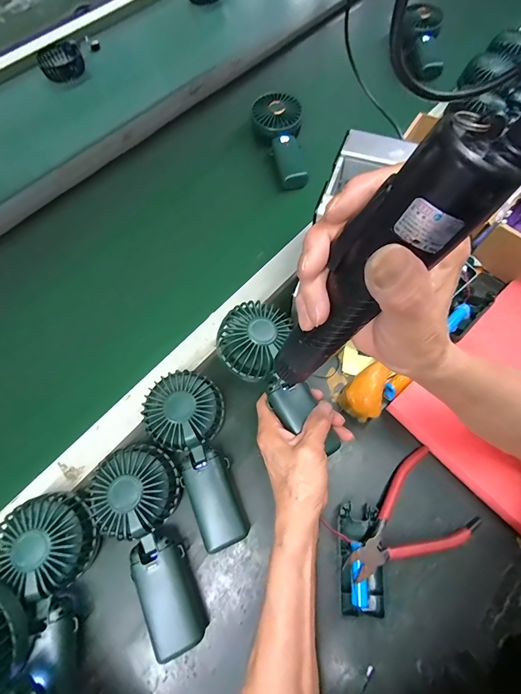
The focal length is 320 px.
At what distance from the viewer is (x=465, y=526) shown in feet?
1.064

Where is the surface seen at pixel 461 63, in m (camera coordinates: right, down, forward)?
(0.625, -0.885, 0.990)

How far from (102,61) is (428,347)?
3.088 feet

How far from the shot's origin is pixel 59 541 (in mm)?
291

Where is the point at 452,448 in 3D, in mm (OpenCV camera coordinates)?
(202, 106, 334)

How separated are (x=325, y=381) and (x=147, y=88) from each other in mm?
860

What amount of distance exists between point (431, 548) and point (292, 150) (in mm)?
566

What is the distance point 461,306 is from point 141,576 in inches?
18.22

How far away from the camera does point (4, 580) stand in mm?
278

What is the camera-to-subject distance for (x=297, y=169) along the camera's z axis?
51.8 centimetres

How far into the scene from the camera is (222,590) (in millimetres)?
309

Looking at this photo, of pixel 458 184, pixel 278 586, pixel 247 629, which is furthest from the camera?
pixel 247 629

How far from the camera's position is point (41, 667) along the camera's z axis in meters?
0.267

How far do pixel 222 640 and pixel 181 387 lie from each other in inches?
9.50

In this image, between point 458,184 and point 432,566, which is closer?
point 458,184

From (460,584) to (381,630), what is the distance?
0.088m

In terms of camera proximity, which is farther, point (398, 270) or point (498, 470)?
point (498, 470)

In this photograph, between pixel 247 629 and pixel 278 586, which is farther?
pixel 247 629

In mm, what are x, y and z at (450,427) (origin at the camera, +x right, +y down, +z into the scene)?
(200, 85, 336)

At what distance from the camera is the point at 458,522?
0.326m

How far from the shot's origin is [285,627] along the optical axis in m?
0.258

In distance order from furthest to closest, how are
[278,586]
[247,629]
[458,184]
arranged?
[247,629] > [278,586] > [458,184]

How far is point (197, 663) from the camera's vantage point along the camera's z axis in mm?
290
